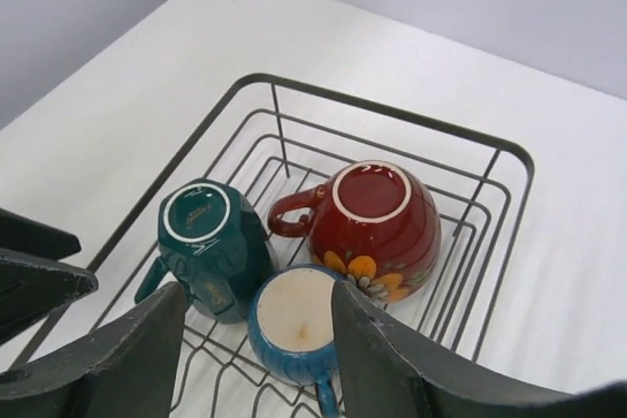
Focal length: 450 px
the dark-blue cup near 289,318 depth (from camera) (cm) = 30.8
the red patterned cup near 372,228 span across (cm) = 11.0
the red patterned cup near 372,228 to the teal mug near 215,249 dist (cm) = 11.0
